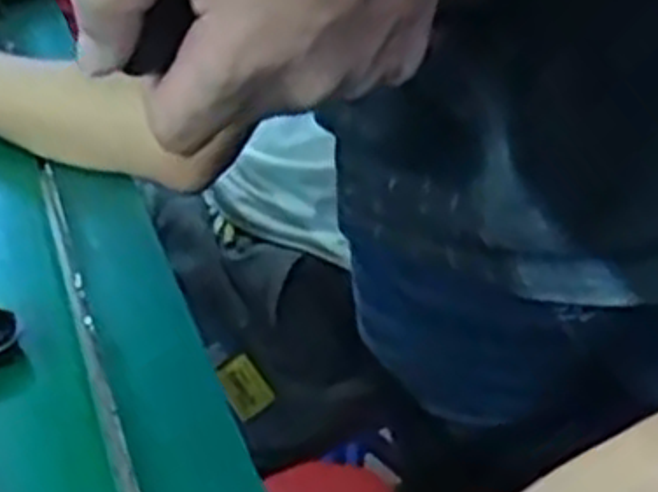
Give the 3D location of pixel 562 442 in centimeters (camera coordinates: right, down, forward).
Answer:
(13.6, 11.5, 65.4)

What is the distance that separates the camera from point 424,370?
2.316ft

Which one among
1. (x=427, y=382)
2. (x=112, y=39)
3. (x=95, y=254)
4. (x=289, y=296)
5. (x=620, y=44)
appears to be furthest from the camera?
(x=289, y=296)

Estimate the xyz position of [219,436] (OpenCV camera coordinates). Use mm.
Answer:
(-54, 94, 537)

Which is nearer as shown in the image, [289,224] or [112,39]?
[112,39]

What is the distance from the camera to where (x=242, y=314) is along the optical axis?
0.927 metres

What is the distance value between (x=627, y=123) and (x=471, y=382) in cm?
25.7

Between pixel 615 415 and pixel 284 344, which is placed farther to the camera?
pixel 284 344

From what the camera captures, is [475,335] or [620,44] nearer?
[620,44]

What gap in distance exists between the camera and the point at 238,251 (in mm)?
982

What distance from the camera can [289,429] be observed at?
0.951 meters

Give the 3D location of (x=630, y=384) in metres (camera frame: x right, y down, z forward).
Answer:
(0.155, 0.072, 0.582)

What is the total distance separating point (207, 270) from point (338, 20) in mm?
600

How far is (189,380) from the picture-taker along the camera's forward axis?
55.9cm

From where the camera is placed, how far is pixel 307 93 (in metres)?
0.353

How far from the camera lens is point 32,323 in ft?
1.818

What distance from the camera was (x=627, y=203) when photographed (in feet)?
1.612

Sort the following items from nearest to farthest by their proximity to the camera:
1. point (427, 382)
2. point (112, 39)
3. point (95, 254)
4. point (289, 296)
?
1. point (112, 39)
2. point (95, 254)
3. point (427, 382)
4. point (289, 296)

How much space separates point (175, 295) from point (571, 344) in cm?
21.4

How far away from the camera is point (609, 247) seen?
0.518m

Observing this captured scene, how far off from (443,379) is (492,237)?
0.511ft

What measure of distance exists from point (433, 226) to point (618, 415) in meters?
0.142

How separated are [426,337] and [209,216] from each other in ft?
1.107
